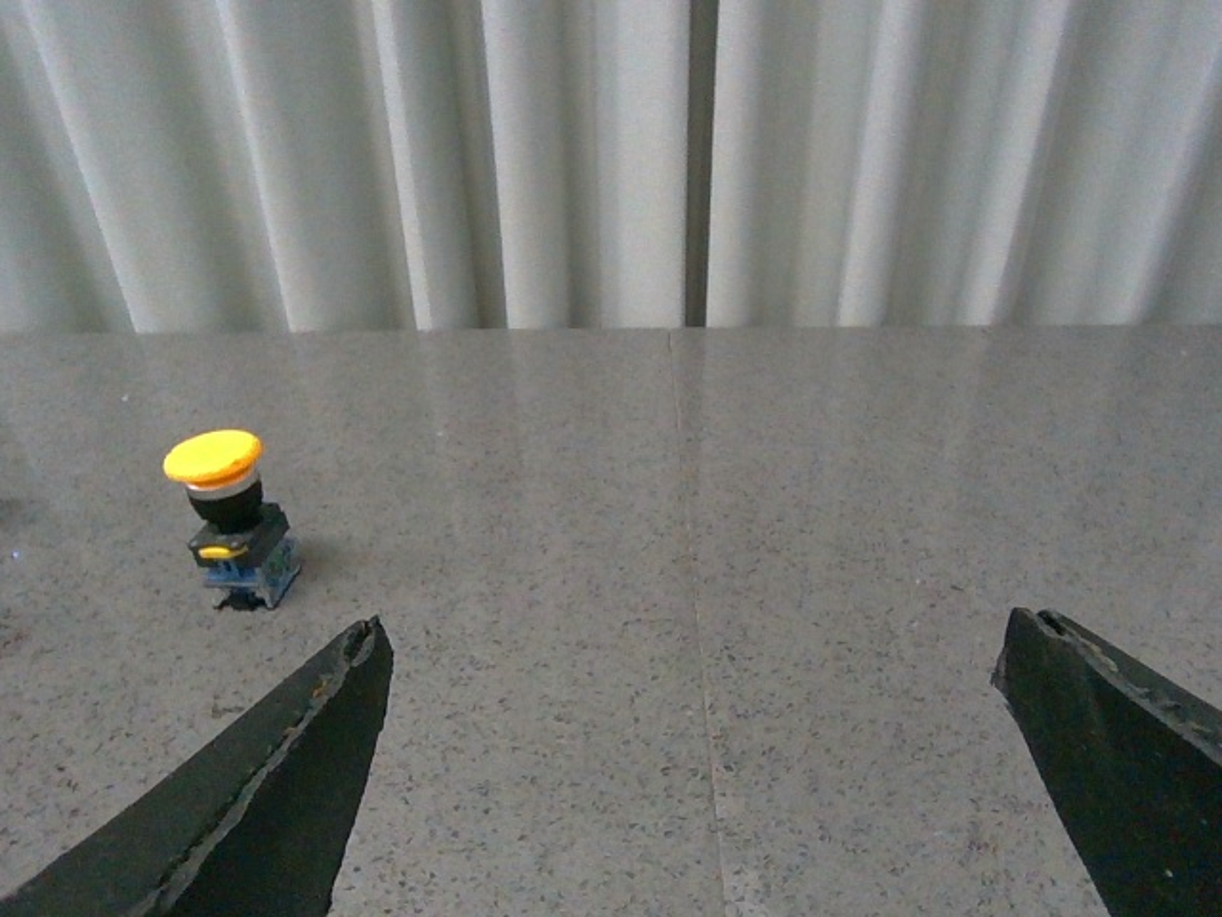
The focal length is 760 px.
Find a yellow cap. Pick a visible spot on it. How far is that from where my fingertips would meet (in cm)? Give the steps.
Where the fingertips would meet: pixel (671, 638), depth ≈ 10.0 cm
Yellow cap: pixel (210, 459), depth ≈ 31.3 cm
Ahead = object depth - fingertip depth = 31.3 - 10.0 = 21.3 cm
Right of the fingertips ≈ -17.4 cm
Down from the fingertips ≈ -2.6 cm
Total distance = √(ahead² + right² + down²) = √(21.3² + (-17.4)² + (-2.6)²) = 27.6 cm
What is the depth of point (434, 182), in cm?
63.0
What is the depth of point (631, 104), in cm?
59.5
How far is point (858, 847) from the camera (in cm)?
24.3
